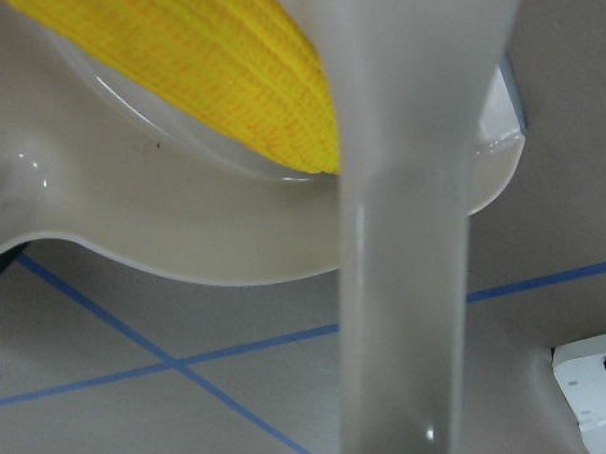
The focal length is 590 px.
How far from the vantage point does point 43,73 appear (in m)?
0.23

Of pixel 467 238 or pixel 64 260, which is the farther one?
pixel 64 260

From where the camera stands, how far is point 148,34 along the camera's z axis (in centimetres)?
16.8

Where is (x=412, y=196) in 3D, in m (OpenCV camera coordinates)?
(0.019, -0.005, 0.104)

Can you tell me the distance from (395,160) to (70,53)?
185mm

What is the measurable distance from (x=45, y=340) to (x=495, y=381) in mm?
340

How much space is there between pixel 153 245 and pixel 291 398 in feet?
0.98

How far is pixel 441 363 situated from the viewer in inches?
4.30

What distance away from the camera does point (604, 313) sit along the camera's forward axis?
0.38m

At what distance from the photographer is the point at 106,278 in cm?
38.2

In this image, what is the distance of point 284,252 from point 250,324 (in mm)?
164

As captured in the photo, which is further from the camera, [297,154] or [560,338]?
[560,338]

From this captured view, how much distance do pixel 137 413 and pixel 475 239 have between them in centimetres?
36.4

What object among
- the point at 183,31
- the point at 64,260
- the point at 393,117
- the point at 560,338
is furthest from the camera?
the point at 560,338

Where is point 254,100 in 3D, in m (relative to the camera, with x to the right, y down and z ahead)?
(-0.016, -0.041, 0.195)

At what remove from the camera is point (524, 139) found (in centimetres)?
26.4

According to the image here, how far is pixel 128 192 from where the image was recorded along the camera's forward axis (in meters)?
0.25

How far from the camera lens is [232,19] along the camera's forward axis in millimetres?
175

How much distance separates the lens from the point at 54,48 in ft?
0.78

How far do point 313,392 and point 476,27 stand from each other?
430mm

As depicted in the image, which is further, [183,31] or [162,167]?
[162,167]

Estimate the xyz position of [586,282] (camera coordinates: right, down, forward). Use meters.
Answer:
(0.172, 0.034, 0.354)

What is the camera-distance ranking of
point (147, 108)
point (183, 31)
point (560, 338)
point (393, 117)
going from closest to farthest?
point (393, 117), point (183, 31), point (147, 108), point (560, 338)
